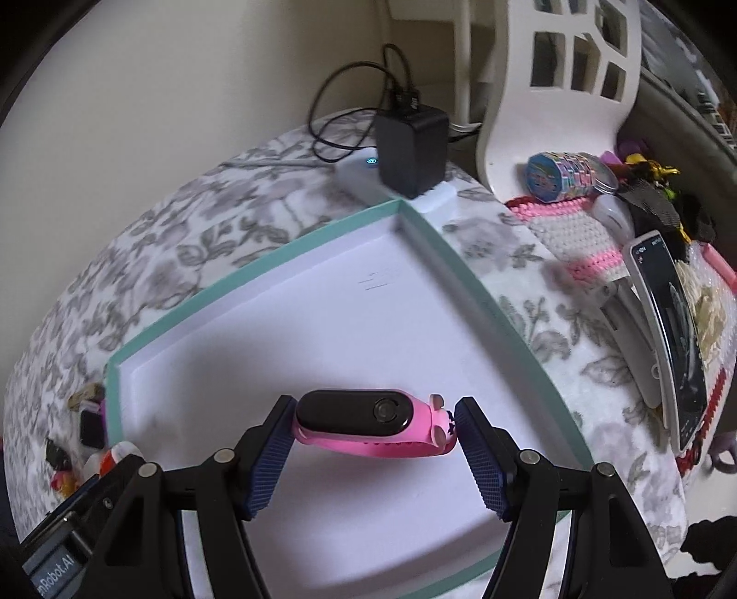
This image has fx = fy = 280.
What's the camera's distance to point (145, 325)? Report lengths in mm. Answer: 217 millimeters
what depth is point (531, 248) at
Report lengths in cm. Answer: 20.7 centimeters
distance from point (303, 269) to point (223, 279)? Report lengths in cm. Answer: 6.3 centimeters
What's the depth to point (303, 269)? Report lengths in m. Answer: 0.213 meters
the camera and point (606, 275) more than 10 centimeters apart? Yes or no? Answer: yes
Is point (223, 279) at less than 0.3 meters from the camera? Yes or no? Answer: yes
